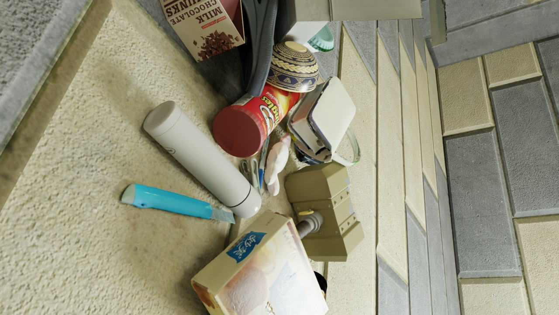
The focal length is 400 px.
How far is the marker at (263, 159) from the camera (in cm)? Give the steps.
Edge pixels: (269, 135), (260, 190)
True span across the line of sight: about 10.2 cm
Apparent span = sqrt((269 - 260)^2 + (190 - 135)^2) = 56 px
Distance from the camera = focal length * true span / apparent span = 400 * 10.2 / 56 = 72.9 cm
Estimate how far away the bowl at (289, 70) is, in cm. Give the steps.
Edge pixels: (268, 71), (319, 71)
True span across the line of sight: about 9.0 cm
Apparent span = 319 - 268 = 51 px
Distance from the camera = focal length * true span / apparent span = 400 * 9.0 / 51 = 70.6 cm
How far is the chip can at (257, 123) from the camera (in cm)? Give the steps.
Edge pixels: (274, 86), (224, 150)
True span across the line of sight: about 14.3 cm
Apparent span = sqrt((274 - 224)^2 + (150 - 86)^2) = 81 px
Distance from the camera = focal length * true span / apparent span = 400 * 14.3 / 81 = 70.6 cm
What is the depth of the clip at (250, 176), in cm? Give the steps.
Edge pixels: (254, 157), (258, 193)
True span across the line of sight: about 6.2 cm
Apparent span = sqrt((258 - 254)^2 + (193 - 157)^2) = 36 px
Distance from the camera = focal length * true span / apparent span = 400 * 6.2 / 36 = 68.9 cm
